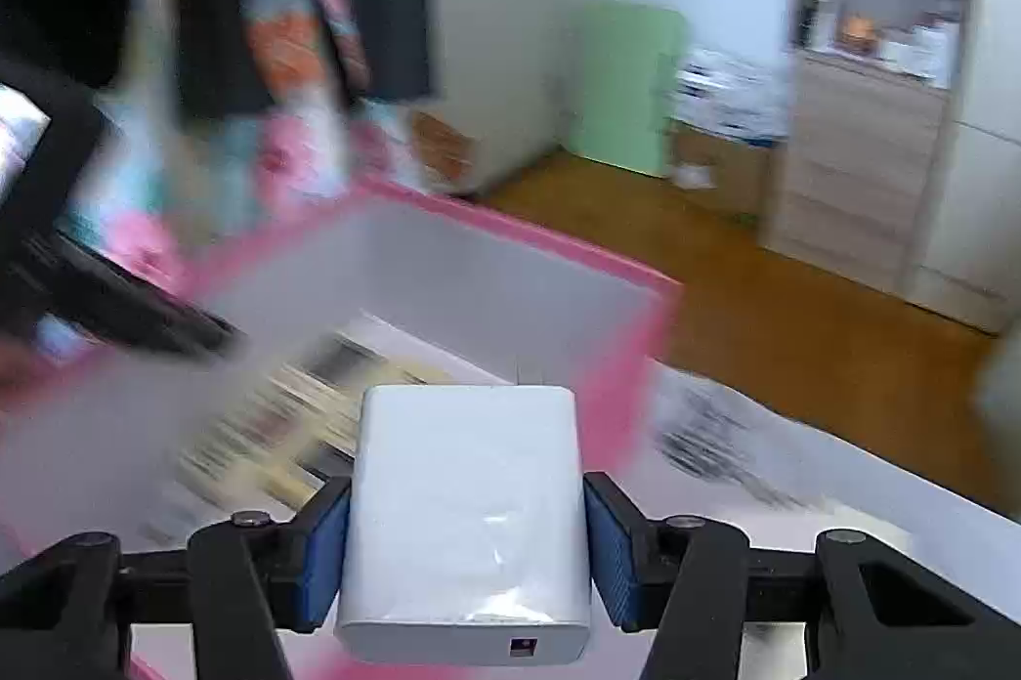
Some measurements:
**Question:** narrower than 0.03 m, the white cube charger at pixel (466, 553)? (Y/N)
**Answer:** N

**Question:** Distance of the white cube charger at pixel (466, 553) from the lens?
**Answer:** 0.12 m

